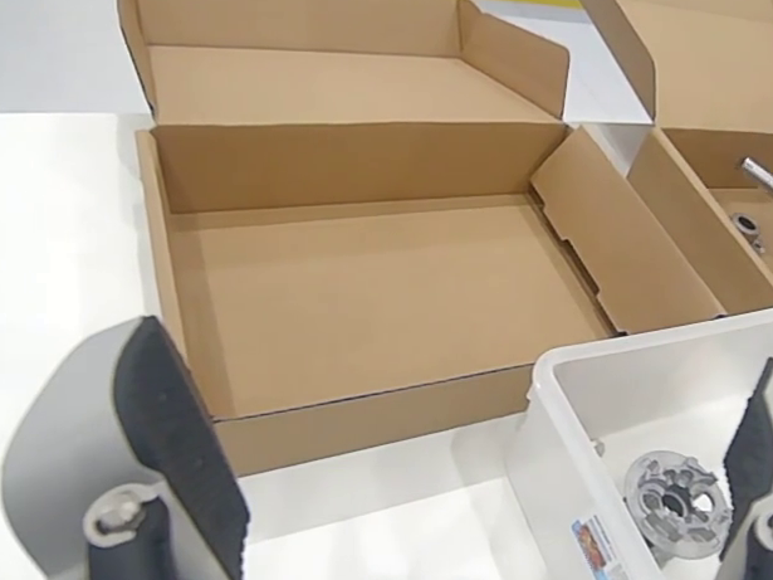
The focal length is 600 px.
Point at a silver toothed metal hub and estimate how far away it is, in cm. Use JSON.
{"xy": [680, 506], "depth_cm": 32.5}
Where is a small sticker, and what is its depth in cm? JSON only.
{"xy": [596, 547], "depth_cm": 27.5}
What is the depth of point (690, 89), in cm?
58.2
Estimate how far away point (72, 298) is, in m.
0.376
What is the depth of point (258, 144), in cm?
41.2
